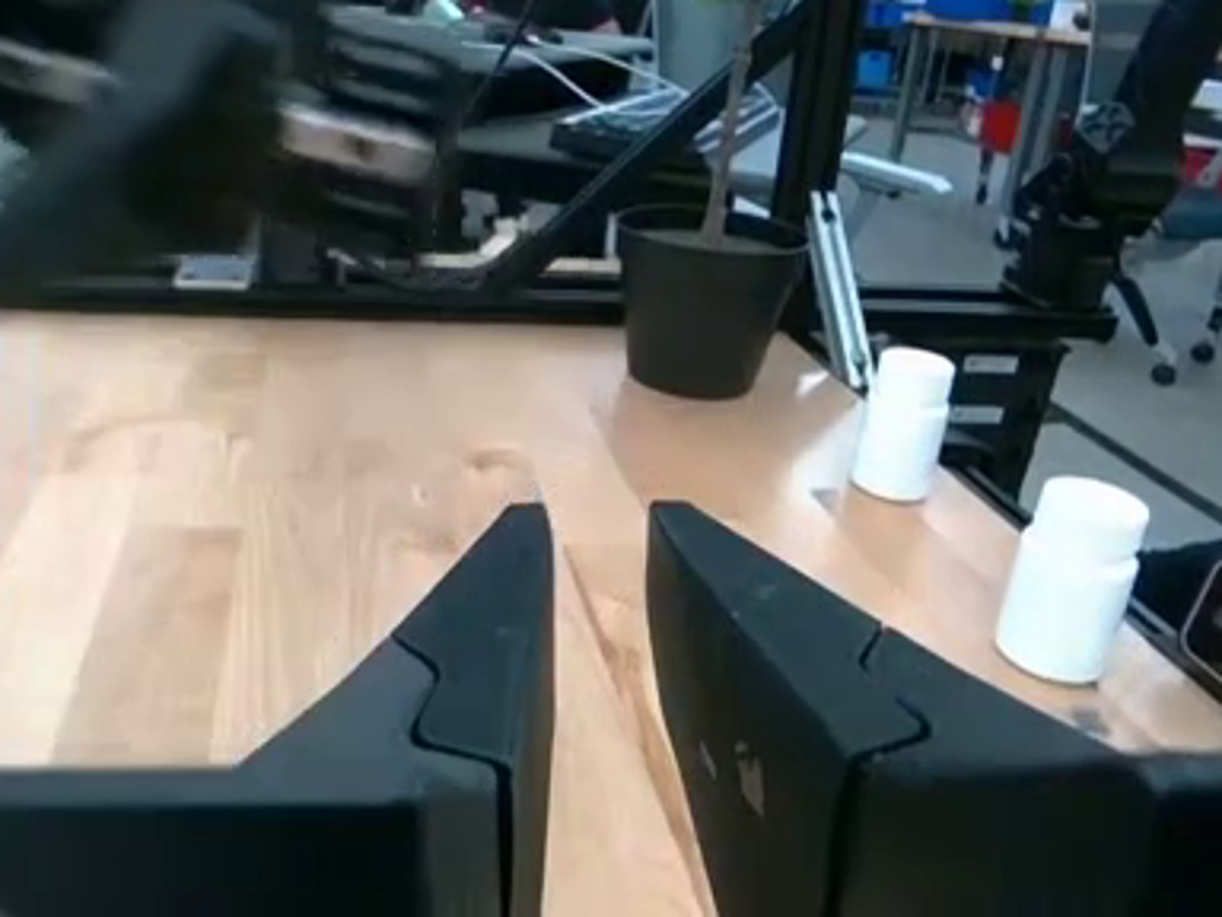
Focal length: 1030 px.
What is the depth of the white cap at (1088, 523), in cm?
39.3
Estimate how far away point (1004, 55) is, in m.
3.97
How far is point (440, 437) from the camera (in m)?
0.57
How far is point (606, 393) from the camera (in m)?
0.65
